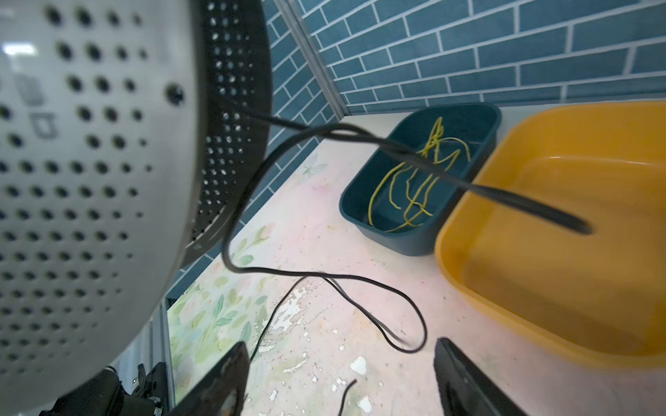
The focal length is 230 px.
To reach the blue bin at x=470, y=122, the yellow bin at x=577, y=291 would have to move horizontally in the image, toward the left.
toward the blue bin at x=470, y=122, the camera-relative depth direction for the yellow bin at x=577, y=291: farther
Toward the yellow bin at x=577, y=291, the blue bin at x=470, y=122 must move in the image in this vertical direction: down.
